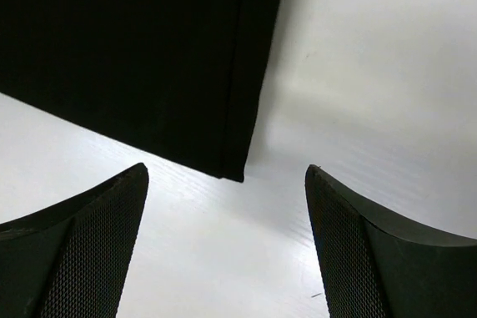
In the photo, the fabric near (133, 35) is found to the left of the gripper.
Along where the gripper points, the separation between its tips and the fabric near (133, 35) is 0.10 metres.
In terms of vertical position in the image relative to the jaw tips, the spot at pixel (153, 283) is further down.
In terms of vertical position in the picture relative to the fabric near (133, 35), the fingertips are further down.
